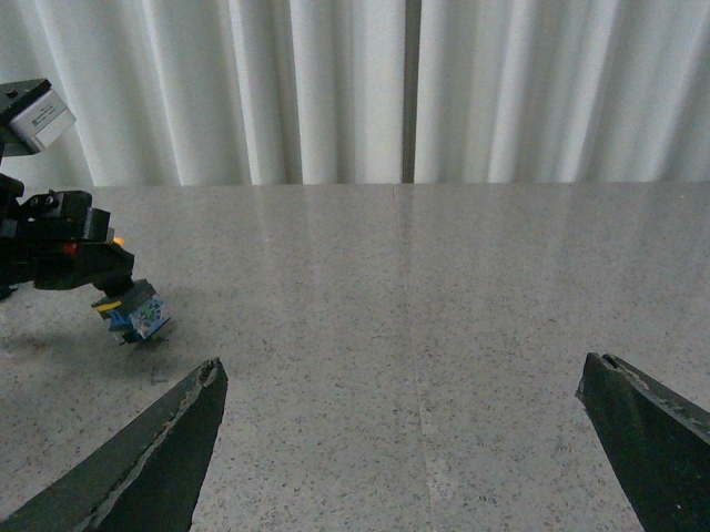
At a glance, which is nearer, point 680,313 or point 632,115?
point 680,313

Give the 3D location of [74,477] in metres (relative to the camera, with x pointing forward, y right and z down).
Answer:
(0.064, -0.041, 0.030)

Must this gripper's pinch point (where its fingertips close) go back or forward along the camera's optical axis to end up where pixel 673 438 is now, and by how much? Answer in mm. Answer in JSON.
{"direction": "back", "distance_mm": 25}

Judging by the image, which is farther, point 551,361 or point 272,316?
point 272,316

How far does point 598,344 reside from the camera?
0.350 meters

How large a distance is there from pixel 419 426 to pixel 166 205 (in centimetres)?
50.1

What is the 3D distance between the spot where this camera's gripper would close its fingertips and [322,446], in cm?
19.2

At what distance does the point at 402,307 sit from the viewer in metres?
0.398

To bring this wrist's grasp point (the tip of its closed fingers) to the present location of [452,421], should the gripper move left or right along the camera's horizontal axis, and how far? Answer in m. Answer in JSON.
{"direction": "right", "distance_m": 0.054}

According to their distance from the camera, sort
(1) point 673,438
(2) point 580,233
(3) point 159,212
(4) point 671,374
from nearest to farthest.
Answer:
(1) point 673,438
(4) point 671,374
(2) point 580,233
(3) point 159,212

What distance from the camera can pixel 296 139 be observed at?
0.693 meters

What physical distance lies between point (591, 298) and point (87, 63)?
71.5 centimetres

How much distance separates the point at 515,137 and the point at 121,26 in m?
0.596

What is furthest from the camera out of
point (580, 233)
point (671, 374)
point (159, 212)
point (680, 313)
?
point (159, 212)

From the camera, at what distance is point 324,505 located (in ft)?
0.780

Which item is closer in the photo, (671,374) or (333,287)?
(671,374)

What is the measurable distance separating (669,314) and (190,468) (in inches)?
16.91

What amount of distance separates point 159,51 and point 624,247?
0.649 meters

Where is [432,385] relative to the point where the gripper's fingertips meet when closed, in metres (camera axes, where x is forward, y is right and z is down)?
(0.213, 0.046, 0.059)

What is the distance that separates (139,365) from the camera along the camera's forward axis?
33.6 cm

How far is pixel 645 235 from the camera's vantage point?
52.3 cm

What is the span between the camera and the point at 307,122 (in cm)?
66.1

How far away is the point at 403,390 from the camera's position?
310 millimetres

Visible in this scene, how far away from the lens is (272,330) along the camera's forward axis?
371 millimetres

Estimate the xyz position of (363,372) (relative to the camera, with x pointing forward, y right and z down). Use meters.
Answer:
(0.326, 0.006, 0.075)

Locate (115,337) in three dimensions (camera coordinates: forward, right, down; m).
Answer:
(0.342, -0.187, 0.052)

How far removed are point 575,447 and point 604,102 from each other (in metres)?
0.580
